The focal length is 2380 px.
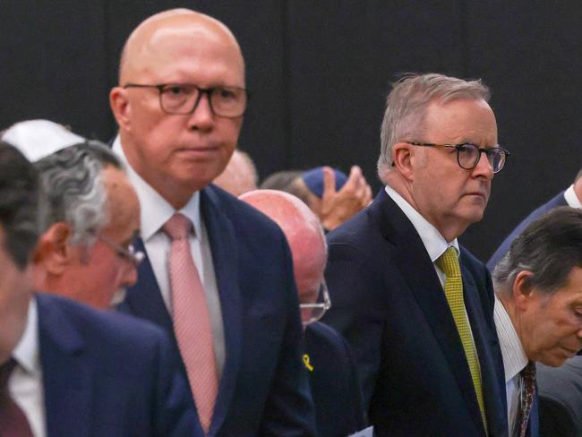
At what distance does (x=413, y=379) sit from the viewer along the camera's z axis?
5481 mm

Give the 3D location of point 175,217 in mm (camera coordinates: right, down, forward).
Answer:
(-210, -2, 4309)

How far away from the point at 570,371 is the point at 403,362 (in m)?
1.45

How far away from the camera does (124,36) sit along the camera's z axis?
11233mm

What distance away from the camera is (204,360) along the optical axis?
4.17 metres

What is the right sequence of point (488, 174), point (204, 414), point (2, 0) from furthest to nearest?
point (2, 0), point (488, 174), point (204, 414)

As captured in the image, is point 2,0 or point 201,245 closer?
point 201,245

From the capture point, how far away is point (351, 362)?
5.25 metres

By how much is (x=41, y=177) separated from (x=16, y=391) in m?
0.33

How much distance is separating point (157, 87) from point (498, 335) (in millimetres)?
2435

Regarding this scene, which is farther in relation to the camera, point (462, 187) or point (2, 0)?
point (2, 0)

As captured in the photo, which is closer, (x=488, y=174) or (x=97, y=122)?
(x=488, y=174)

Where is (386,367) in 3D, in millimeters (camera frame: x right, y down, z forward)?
(220, 344, 5509)

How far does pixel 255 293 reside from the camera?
14.3 ft

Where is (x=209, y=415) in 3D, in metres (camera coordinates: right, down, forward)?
(-0.14, 0.34, 4.17)

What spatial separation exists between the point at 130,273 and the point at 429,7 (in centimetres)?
824

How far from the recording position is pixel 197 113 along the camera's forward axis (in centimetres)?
419

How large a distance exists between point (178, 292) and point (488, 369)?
5.60 ft

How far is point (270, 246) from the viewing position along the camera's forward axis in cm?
447

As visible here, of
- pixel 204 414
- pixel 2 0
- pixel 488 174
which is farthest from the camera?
pixel 2 0

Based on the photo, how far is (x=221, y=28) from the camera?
4.38 m

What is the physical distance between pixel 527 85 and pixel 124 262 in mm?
8503

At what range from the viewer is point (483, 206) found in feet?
19.3
